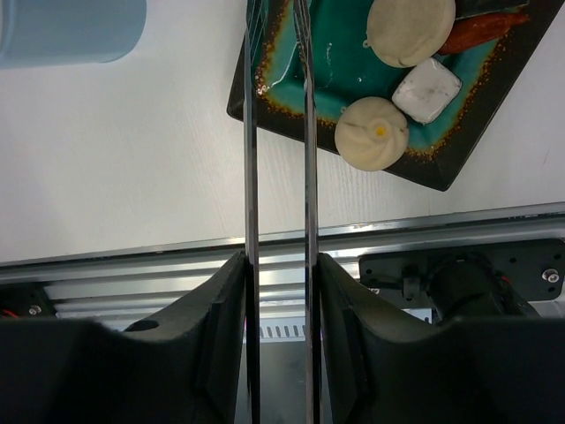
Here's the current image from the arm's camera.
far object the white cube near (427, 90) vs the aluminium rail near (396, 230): the aluminium rail
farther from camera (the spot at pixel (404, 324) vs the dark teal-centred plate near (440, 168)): the dark teal-centred plate near (440, 168)
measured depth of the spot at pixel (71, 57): 0.247 m
